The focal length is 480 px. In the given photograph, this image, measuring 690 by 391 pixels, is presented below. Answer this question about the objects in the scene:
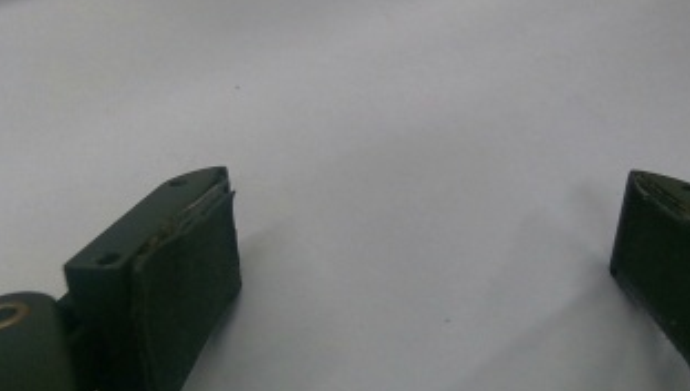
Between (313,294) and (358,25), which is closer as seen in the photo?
(313,294)

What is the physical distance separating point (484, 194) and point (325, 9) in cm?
8.5

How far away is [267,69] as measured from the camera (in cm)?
14.3

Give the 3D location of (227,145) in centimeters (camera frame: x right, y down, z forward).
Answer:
(-3.0, -1.3, 12.7)

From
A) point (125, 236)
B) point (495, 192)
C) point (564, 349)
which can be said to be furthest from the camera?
point (495, 192)

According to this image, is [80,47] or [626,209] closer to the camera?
[626,209]

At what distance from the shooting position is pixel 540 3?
0.15 metres

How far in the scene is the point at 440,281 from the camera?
101 mm

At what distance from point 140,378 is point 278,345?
0.04 metres

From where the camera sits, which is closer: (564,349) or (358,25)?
(564,349)

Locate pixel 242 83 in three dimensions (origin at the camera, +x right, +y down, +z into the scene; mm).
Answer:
(-28, -31, 140)

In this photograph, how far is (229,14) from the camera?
159mm

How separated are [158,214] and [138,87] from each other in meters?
0.08

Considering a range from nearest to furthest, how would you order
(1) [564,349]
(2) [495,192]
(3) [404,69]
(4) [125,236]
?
(4) [125,236] < (1) [564,349] < (2) [495,192] < (3) [404,69]

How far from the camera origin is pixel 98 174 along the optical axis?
12.4 cm

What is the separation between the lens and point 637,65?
135 mm

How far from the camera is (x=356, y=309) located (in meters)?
0.10

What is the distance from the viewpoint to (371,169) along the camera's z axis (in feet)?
0.39

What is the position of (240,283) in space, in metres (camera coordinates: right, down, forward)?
(-0.022, 0.018, 0.103)

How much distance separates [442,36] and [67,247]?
115mm

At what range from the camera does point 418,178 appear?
0.383 feet

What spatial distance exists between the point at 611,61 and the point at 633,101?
1.7cm

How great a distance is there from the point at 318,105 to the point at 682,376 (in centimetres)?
10.5
